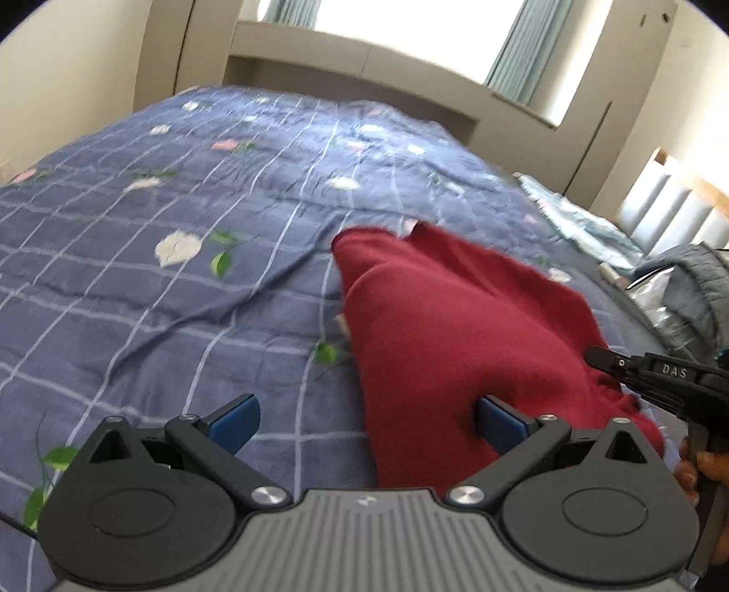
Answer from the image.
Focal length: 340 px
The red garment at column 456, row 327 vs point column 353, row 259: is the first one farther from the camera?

No

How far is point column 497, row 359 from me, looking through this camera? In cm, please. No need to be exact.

It's 16 cm away.

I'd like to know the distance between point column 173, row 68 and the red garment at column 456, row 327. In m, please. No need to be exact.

Estimated: 1.99 m.

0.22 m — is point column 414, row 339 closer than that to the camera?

Yes

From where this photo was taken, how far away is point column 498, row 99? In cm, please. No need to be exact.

The camera is 146 cm from point column 498, row 99.

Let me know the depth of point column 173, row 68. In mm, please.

1199 mm or so.

